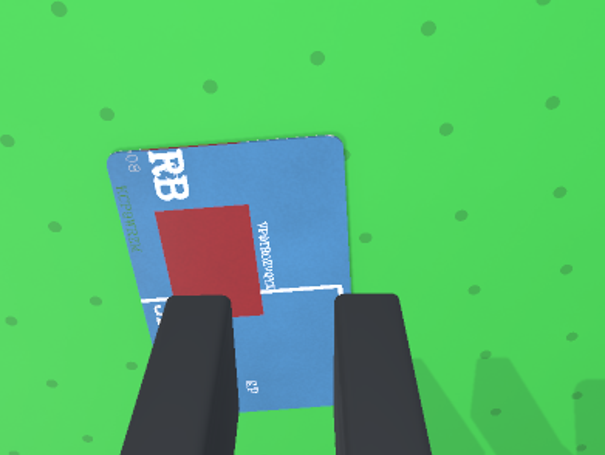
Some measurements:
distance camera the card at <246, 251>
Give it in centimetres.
Around 16.6 centimetres.
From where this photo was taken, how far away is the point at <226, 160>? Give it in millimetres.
The depth is 152 millimetres.
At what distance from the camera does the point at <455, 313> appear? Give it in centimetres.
Roughly 17.9 centimetres.
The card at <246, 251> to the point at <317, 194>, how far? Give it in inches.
~0.9 inches
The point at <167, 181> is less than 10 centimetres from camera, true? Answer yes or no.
no
